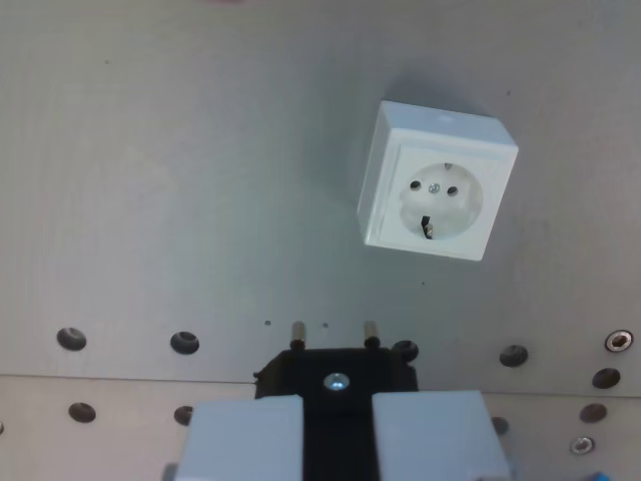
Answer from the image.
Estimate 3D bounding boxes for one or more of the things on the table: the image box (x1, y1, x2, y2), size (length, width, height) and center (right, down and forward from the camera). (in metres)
- white power socket: [358, 101, 518, 261]; [0.061, 0.061, 0.052]; [0.055, -0.033, 0.309] m

